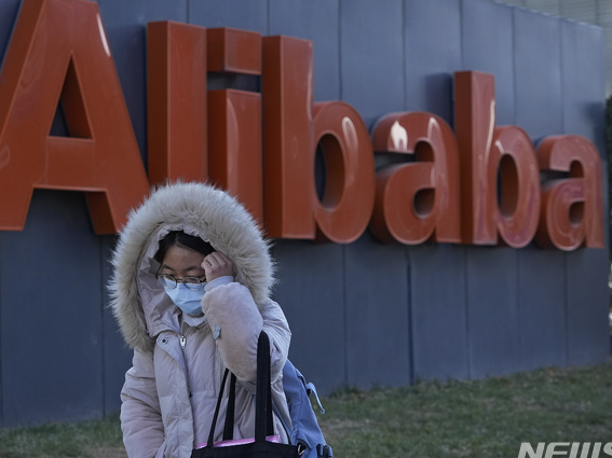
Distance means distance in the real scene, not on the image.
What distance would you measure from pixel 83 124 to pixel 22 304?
1.73 metres

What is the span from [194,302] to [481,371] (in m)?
12.3

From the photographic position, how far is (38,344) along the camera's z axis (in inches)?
408

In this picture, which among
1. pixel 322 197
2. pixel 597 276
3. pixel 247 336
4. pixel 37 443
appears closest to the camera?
pixel 247 336

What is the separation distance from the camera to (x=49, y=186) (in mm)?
10071

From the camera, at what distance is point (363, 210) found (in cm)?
1348

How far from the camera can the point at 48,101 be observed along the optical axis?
10139mm

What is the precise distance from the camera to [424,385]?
47.6 ft

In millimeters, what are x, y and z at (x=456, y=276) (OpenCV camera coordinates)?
(1985, 628, 15413)

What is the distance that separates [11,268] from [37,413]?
1328 millimetres

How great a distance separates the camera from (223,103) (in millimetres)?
11603

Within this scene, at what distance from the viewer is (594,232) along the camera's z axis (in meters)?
17.8

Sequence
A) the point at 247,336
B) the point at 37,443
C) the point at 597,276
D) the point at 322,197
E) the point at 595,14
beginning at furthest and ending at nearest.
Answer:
the point at 595,14 > the point at 597,276 > the point at 322,197 > the point at 37,443 > the point at 247,336

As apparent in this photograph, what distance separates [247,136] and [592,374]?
280 inches

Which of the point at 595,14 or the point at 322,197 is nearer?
the point at 322,197

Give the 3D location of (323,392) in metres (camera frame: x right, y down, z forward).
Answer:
(0.20, 1.87, 13.24)

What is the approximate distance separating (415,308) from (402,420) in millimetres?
3298

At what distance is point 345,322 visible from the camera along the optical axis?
1368 centimetres

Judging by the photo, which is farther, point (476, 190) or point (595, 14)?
point (595, 14)

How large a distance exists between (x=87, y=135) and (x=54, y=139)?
0.47m

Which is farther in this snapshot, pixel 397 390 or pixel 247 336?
pixel 397 390

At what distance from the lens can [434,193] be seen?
573 inches

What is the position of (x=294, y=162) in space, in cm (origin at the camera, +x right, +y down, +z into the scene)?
(-13, -71, 1239)
